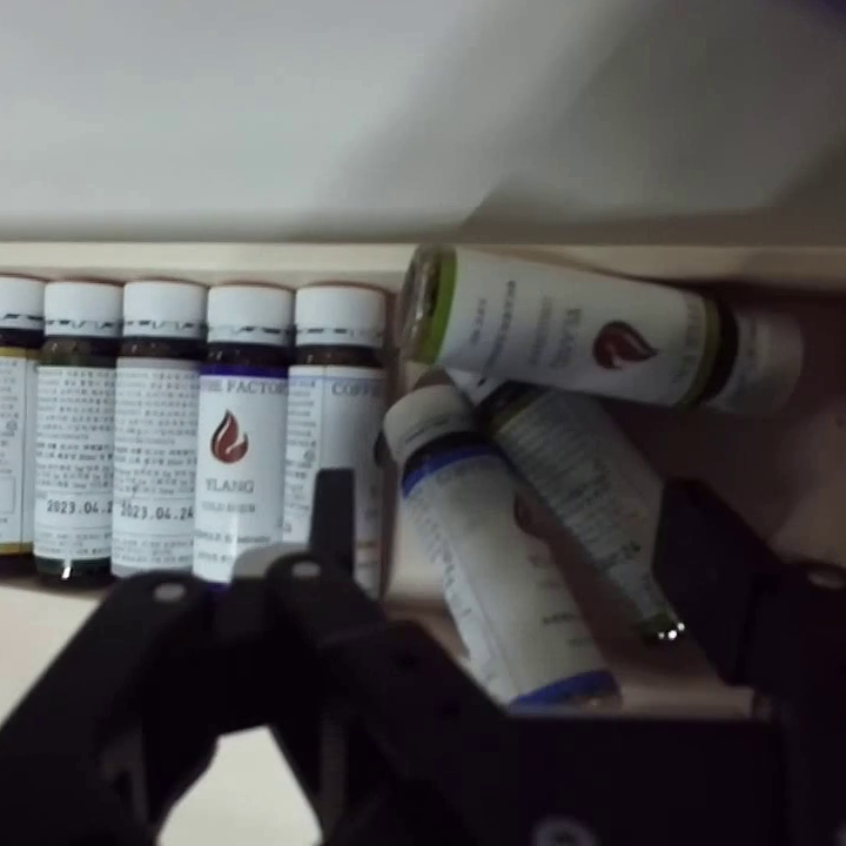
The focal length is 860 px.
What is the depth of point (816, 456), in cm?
17.9
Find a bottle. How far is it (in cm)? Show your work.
Pixel: (85, 303)
Opposite edges: (69, 585), (81, 282)
Span in the image = sqrt((81 - 69)^2 + (585 - 282)^2) = 303 px
Physical span: about 7.7 cm
Depth = focal length * physical span / span in the image = 860 * 7.7 / 303 = 21.9 cm
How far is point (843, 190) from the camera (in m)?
0.183
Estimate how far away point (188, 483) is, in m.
0.210
